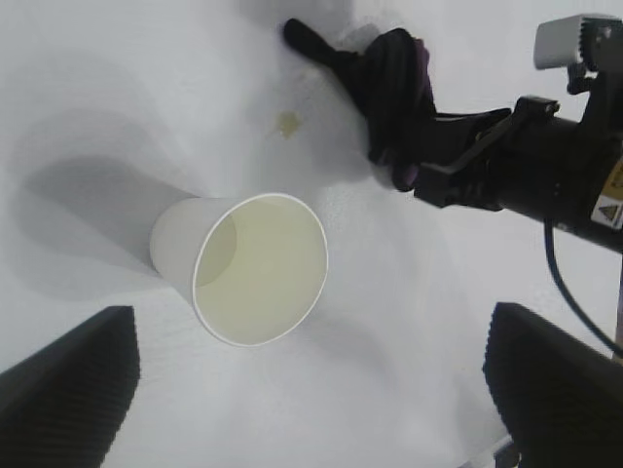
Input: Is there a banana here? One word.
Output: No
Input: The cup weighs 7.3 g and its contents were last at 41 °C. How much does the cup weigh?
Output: 7.3 g
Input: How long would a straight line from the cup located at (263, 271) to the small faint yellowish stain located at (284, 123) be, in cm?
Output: 9.4
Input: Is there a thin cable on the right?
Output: Yes, a thin dark cable hangs down on the right.
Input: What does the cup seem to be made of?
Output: Plastic or paper
